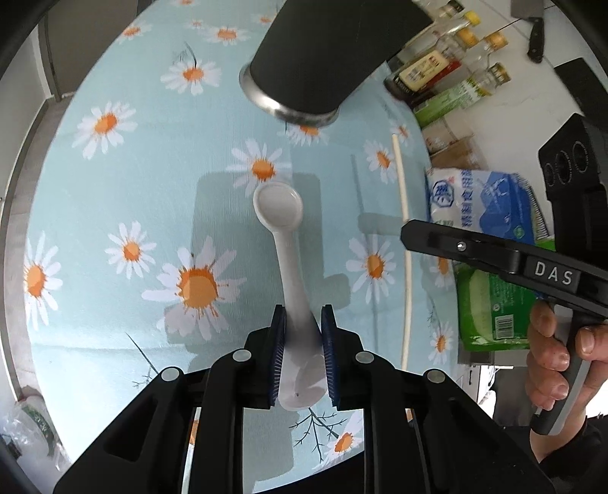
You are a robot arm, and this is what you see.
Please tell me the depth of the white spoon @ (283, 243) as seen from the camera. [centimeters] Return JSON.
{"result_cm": 12.5}

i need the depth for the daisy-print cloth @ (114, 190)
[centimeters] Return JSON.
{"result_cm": 11.9}

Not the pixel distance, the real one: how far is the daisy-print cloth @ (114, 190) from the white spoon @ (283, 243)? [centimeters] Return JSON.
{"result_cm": 12.8}

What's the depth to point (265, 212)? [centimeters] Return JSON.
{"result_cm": 12.8}

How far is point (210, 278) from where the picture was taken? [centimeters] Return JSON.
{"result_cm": 14.5}

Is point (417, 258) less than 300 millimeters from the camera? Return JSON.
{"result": true}

